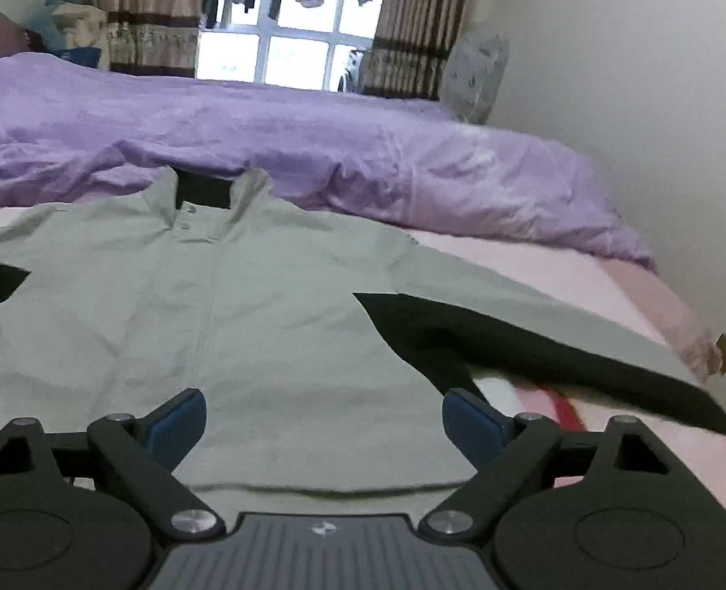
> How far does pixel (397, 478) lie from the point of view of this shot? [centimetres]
27.5 centimetres.
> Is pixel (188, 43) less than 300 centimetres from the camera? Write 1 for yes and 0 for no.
1
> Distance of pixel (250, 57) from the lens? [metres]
3.345 metres.
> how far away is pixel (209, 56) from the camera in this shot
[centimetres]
321.4 centimetres.
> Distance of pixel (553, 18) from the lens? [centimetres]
173.0 centimetres.
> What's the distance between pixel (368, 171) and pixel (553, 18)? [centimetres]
186.1 centimetres.
